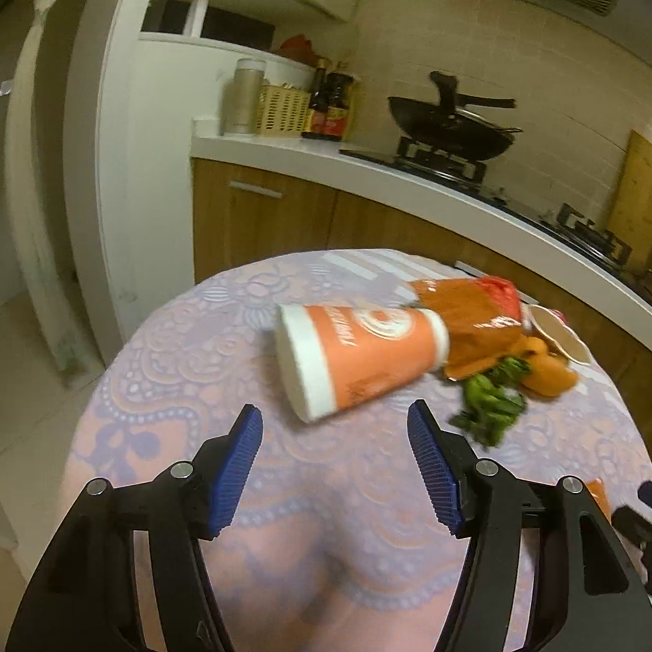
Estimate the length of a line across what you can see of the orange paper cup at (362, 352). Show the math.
True size ≈ 6.4 cm
Edges: (362, 308), (362, 401)
Size in pixels = 401 - 308 = 93 px
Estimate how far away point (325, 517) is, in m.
0.15
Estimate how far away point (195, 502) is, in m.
0.07
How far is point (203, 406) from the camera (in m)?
0.19
